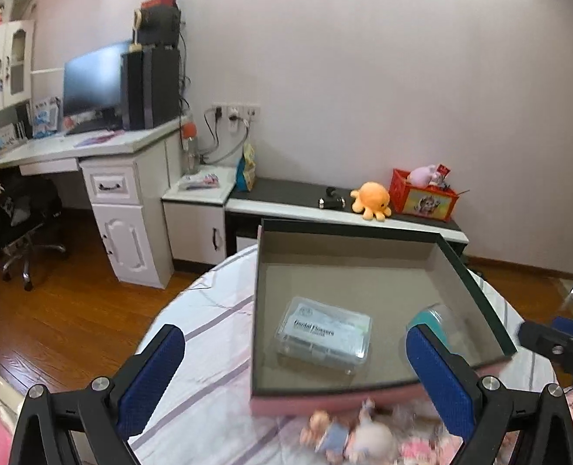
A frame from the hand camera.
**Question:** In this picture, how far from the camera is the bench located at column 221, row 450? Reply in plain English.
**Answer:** The camera is separated from the bench located at column 221, row 450 by 161 millimeters.

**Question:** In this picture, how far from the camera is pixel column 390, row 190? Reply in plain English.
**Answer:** The camera is separated from pixel column 390, row 190 by 1386 millimeters.

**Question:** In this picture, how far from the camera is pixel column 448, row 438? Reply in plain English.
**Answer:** The camera is separated from pixel column 448, row 438 by 166 millimeters.

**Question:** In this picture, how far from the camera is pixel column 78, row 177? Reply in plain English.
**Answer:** The camera is separated from pixel column 78, row 177 by 1490 millimeters.

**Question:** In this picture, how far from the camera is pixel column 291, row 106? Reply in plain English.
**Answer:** The camera is separated from pixel column 291, row 106 by 1228 millimeters.

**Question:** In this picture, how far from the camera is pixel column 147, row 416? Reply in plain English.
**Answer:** The camera is separated from pixel column 147, row 416 by 65 millimeters.

